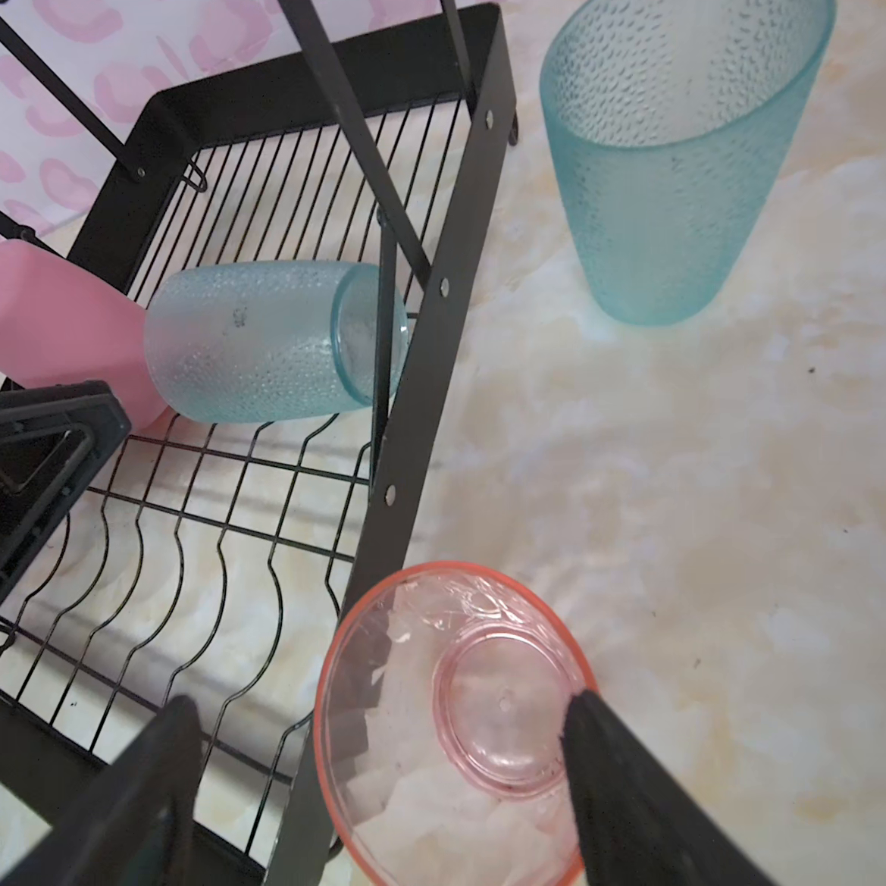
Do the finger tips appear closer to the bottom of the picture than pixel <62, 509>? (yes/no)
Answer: yes
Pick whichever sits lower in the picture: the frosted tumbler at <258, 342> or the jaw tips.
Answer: the jaw tips
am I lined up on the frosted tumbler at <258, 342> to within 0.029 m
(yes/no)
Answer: no
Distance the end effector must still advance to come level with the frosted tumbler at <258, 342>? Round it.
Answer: 15 cm
